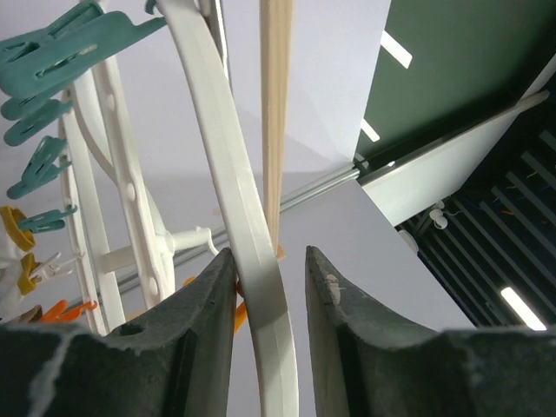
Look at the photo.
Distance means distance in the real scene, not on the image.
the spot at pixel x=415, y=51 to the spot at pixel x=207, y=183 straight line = 0.718 m.
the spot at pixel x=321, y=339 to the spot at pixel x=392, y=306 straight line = 0.746 m.
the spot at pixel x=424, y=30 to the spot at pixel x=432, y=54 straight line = 0.112 m.
